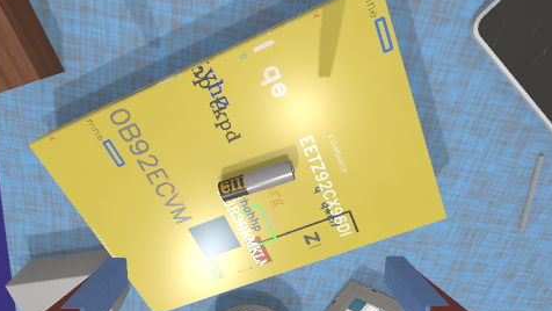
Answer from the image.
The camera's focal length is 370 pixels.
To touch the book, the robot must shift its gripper 1cm left, 4cm up and 13cm forward.
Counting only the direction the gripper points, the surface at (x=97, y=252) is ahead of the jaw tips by 20cm.
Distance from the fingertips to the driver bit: 27cm.
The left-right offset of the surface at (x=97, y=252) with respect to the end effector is 14cm left.
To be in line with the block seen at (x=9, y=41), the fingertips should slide 15cm left.
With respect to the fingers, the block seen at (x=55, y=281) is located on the left.
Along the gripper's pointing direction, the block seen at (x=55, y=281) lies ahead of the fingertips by 17cm.
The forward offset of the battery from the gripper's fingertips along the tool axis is 12cm.
